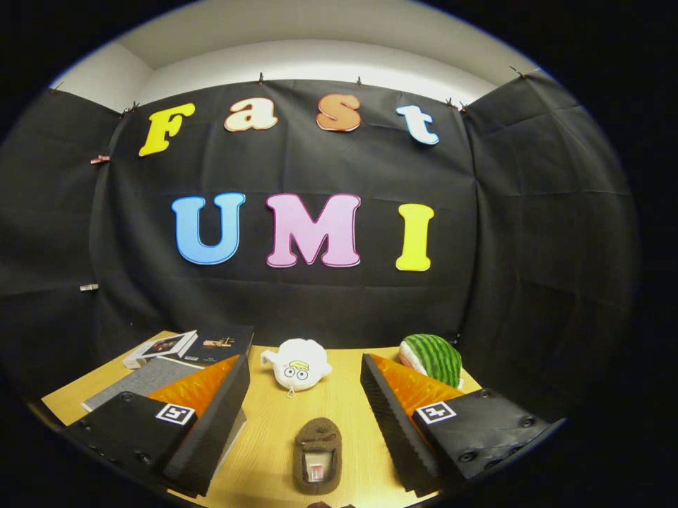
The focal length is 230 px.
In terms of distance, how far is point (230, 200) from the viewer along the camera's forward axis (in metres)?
0.813

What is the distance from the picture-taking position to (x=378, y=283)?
92.5cm

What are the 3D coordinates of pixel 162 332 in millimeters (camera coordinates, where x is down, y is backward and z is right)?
(402, -754, -779)

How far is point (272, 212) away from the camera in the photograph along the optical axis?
2.763 ft

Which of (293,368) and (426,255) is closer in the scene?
(293,368)

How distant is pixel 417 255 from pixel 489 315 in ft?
1.606

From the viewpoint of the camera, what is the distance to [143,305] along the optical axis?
75.8cm

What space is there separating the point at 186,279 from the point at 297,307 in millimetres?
491

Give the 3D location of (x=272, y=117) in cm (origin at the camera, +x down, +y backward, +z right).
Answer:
(-69.4, -81.8, -26.7)

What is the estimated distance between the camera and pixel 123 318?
0.699m

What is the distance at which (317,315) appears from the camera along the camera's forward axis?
2.916 ft

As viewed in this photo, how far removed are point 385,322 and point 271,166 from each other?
87.7cm

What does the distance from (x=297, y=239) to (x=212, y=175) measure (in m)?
0.475

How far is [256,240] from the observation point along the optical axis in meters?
0.839

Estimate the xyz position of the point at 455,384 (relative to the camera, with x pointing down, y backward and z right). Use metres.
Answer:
(0.352, -0.421, 0.297)

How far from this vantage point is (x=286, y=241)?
857 millimetres

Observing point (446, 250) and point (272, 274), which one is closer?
point (272, 274)

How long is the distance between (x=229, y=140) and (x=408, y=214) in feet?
2.755

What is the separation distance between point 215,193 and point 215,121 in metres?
0.430

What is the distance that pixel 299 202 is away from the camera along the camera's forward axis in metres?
0.854

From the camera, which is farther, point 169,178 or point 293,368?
point 169,178
